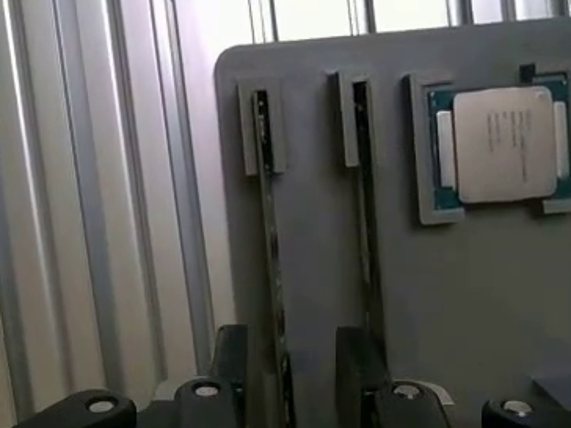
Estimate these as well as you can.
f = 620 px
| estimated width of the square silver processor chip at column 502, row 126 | 4 cm |
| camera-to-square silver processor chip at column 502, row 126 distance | 23 cm |
